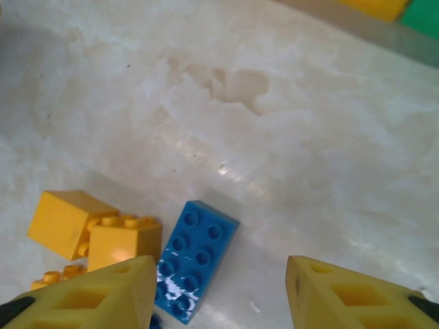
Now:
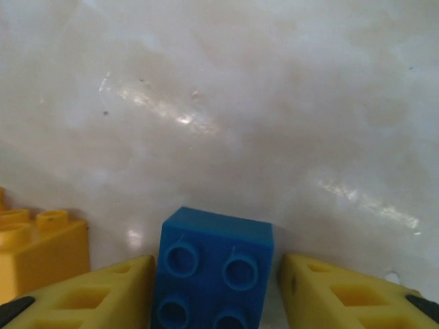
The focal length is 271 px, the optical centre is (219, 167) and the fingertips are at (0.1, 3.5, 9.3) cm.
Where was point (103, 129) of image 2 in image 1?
[172, 179]
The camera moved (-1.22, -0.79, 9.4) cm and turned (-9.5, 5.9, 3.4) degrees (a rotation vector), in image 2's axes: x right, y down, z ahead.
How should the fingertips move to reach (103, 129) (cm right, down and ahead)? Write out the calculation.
Match in image 1: (172, 179)
Lens distortion: small
With the camera's turn undone = (172, 179) rotated by (9.5, -5.9, -3.4) degrees = (142, 137)
Parallax in x = 142 - 103 = 39 px
Pixels from centre = 142 - 219 = -77 px
Depth = (focal length * move right - pixels from centre * move ahead) / parallax = (271 * (-1.22) - (-77) * 9.4) / 39 = (-330.62 - (-723.8)) / 39 = 393.18 / 39 = 10.1 cm
Right of the camera = (x - centre x) * depth / focal length = (103 - 219) * 10.1 / 271 = -4.3 cm
Down from the camera = (y - centre y) * depth / focal length = (129 - 167) * 10.1 / 271 = -1.4 cm
From the fingertips = (right, down, depth) - fingertips = (-4.3, -1.4, 10.1) - (0.1, 3.5, 9.3) = (-4.4, -4.9, 0.8) cm
Would closing now pinch that exact spot? no
